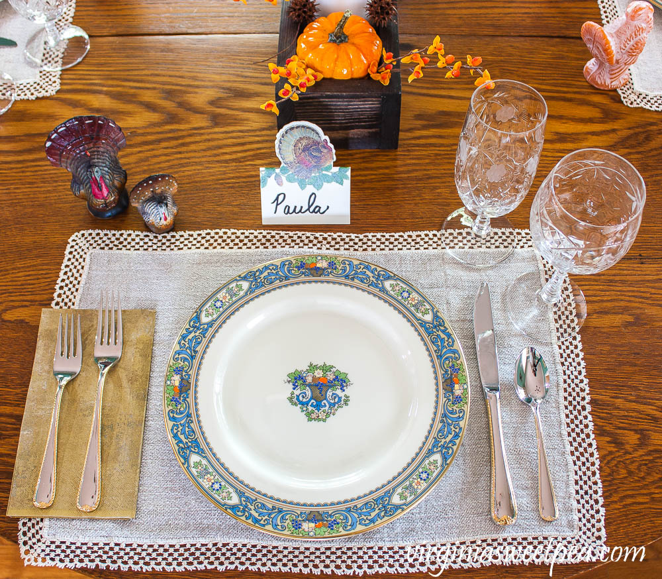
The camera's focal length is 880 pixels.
Input: I'm wondering how far the porcelain dinner plate at column 317, row 395 is from the silver dinner knife at column 491, row 393.
a. 3.0 cm b. 15.2 cm c. 8.8 cm d. 5.1 cm
Output: b
Input: I'm wondering how far the silver dinner fork at column 104, row 364 is from the gold napkin at column 80, row 419.
a. 5.3 cm b. 3.2 cm
Output: a
Input: I'm wondering how far the point at column 548, row 317 is from the point at column 418, row 29.
a. 18.3 cm b. 39.1 cm
Output: b
